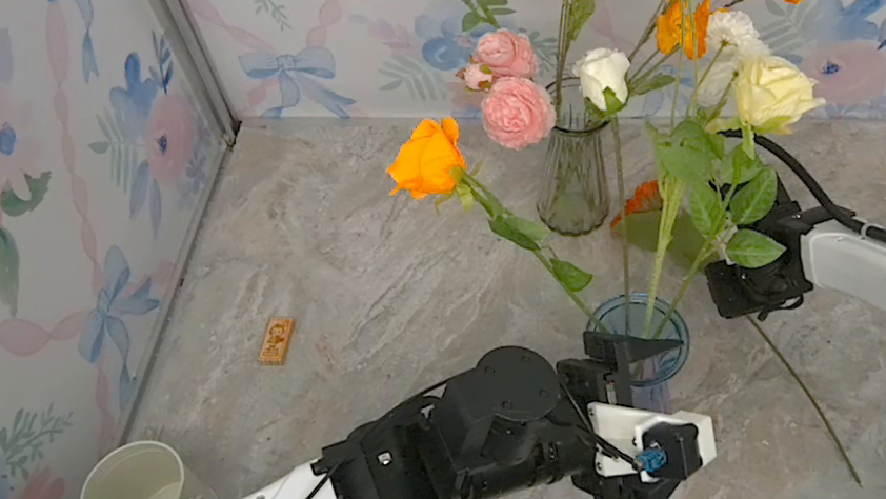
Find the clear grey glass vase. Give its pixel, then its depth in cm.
(572, 184), 102.7 cm
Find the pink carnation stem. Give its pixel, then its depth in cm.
(518, 111), 77.6 cm
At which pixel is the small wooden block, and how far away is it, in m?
(278, 333), 0.987 m
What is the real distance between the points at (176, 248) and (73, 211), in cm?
26.3
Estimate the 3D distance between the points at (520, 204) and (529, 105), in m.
0.373
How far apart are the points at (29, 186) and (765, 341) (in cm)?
84.7
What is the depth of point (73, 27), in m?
0.889
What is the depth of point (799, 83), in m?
0.633
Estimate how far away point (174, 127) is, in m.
1.135
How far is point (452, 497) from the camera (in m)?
0.521
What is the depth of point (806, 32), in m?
1.144
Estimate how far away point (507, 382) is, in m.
0.501
